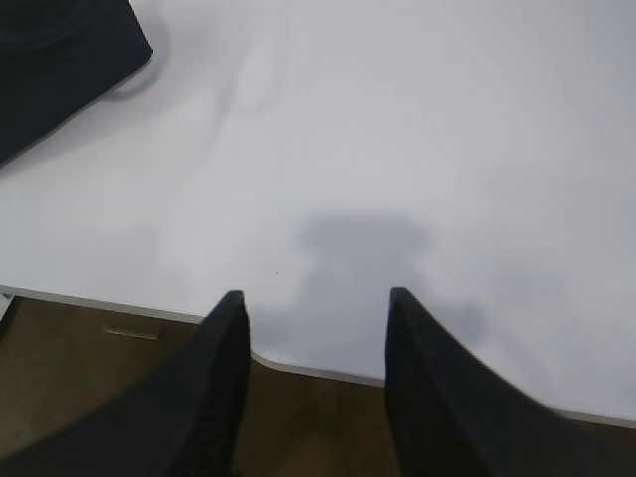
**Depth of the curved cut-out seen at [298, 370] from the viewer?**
Roughly 13.2 inches.

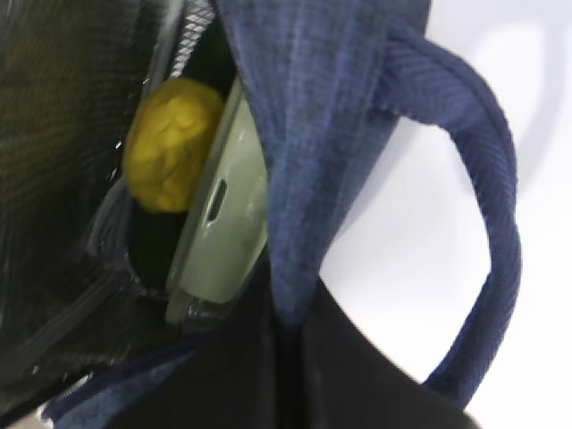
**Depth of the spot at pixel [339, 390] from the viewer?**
Roughly 2.5 inches.

